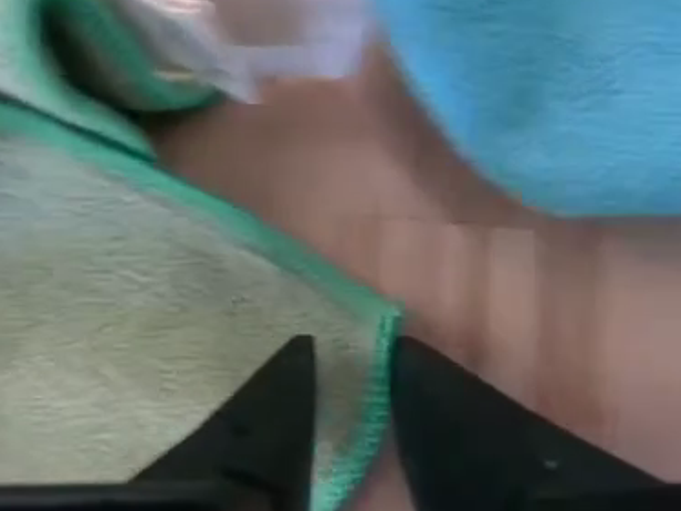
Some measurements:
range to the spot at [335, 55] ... 117mm.
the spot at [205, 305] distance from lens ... 113mm.
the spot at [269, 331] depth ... 112mm.
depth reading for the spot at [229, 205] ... 113mm.
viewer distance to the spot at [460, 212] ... 118mm.
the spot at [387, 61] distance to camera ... 122mm.
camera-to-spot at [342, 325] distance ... 111mm.
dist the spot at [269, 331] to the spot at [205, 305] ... 13mm.
